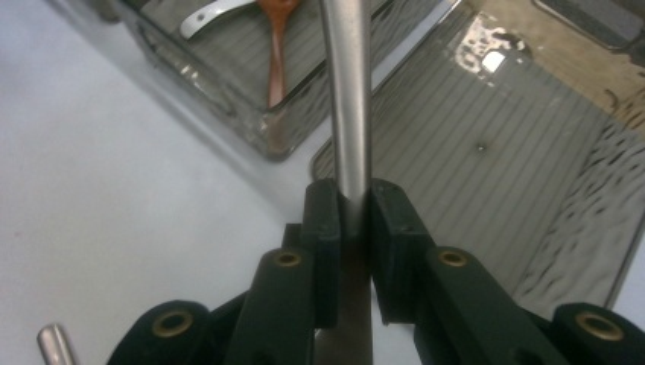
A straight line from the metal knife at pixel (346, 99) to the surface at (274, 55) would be 0.191 metres long.
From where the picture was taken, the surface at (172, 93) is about 0.260 metres away.
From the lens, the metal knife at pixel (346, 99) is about 0.086 metres away.
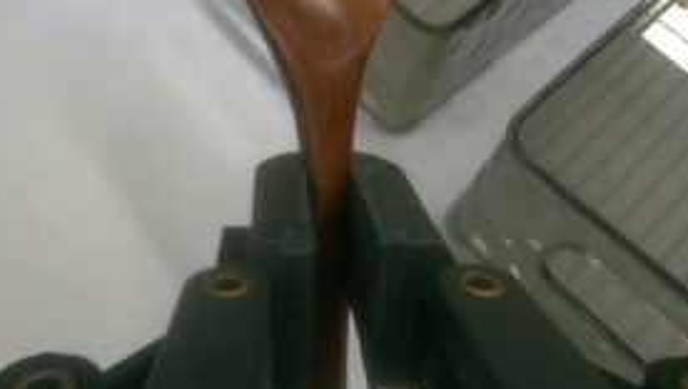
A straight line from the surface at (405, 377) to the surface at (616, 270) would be 0.108 metres long.
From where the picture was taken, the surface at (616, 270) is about 0.161 metres away.
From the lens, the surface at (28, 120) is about 0.229 metres away.
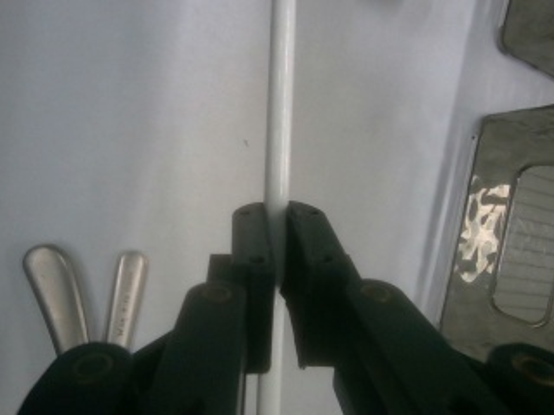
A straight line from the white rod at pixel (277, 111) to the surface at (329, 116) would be 0.118 metres long.
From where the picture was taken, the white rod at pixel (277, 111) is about 0.093 metres away.
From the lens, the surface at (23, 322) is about 0.153 metres away.
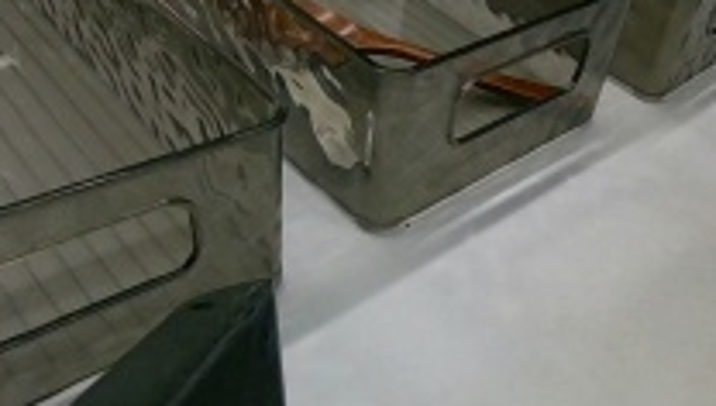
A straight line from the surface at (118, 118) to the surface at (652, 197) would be 0.238 metres long.
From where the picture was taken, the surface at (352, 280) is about 0.285 metres away.
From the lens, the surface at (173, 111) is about 0.304 metres away.
